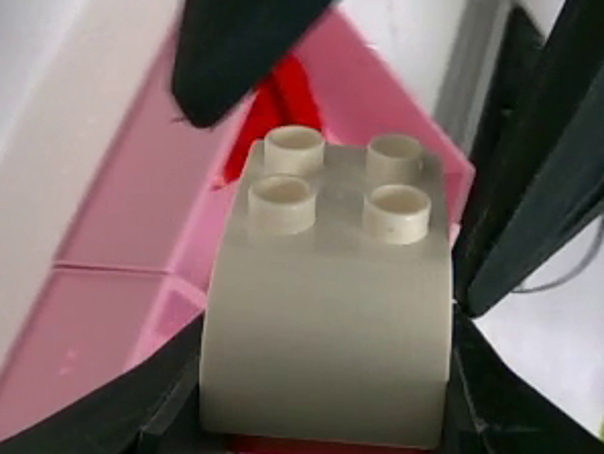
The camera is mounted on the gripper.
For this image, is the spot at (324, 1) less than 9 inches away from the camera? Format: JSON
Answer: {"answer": true}
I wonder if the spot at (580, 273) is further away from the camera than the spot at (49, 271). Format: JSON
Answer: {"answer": true}
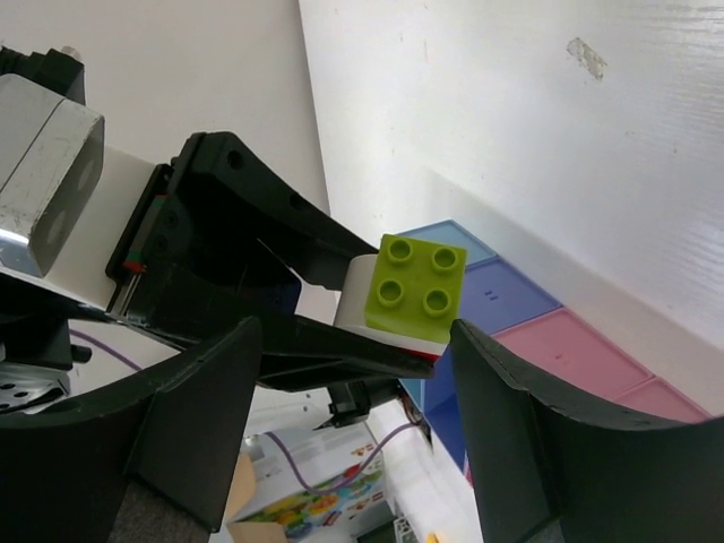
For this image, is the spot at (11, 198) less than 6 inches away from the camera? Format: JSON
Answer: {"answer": true}
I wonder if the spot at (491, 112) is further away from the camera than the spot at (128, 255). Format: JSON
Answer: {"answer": true}
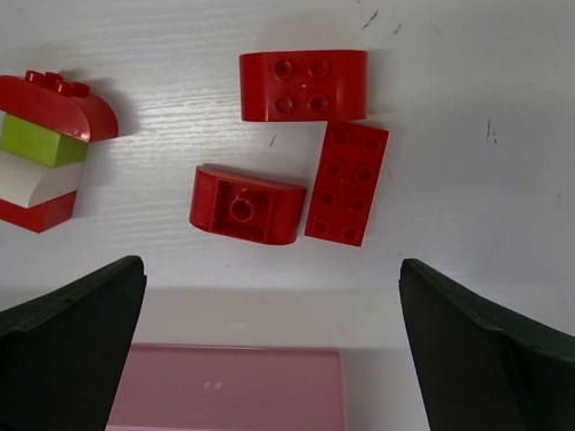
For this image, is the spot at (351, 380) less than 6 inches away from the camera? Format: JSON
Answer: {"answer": false}
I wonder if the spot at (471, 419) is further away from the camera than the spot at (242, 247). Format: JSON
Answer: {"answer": false}
